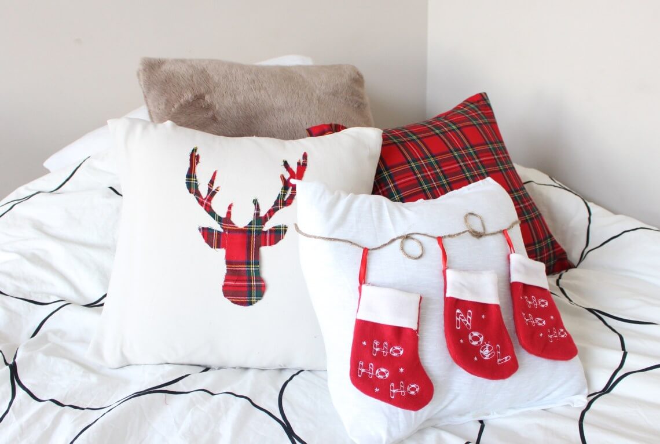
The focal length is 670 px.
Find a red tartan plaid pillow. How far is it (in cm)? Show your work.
Pixel: (457, 168)
Edges: (315, 126), (572, 265)
Apparent size = √((572 - 315)² + (265 - 126)²) = 292 px
Actual size ≈ 55.5 cm
Distance from the camera = focal length × actual size / apparent size = 670 × 55.5 / 292 = 127.3 cm
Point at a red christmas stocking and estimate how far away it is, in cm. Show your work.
Pixel: (389, 346)
Edges: (366, 248), (400, 407)
Apparent size = √((400 - 366)² + (407 - 248)²) = 163 px
Actual size ≈ 22.5 cm
Distance from the camera = focal length × actual size / apparent size = 670 × 22.5 / 163 = 92.5 cm
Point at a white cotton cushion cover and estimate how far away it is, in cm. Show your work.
Pixel: (193, 269)
Edges: (141, 363), (283, 141)
Apparent size = √((283 - 141)² + (363 - 141)²) = 264 px
Actual size ≈ 42.7 cm
Distance from the camera = focal length × actual size / apparent size = 670 × 42.7 / 264 = 108.4 cm
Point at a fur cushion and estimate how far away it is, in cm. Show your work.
Pixel: (253, 97)
Edges: (142, 89), (367, 103)
Apparent size = √((367 - 142)² + (103 - 89)²) = 225 px
Actual size ≈ 44.0 cm
Distance from the camera = focal length × actual size / apparent size = 670 × 44.0 / 225 = 131.0 cm
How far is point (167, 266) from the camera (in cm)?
106.5
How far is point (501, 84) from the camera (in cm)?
174.3
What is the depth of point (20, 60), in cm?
152.5
